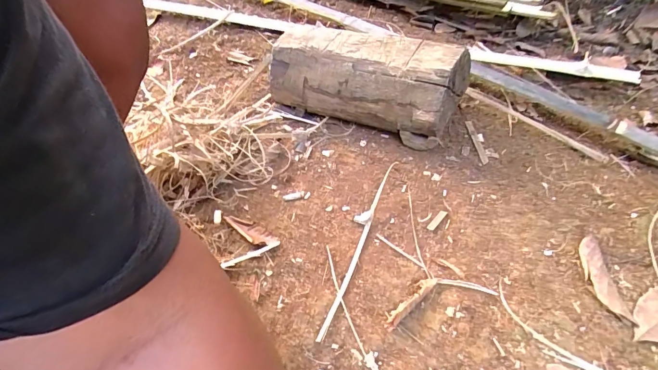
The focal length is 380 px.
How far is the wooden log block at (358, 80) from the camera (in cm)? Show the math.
Edge pixels: (269, 65), (464, 93)
Physical span ≈ 31.3 cm
Span in the image = sqrt((464 - 269)^2 + (93 - 65)^2) = 197 px
Distance from the camera = focal length * physical span / span in the image = 380 * 31.3 / 197 = 60.4 cm
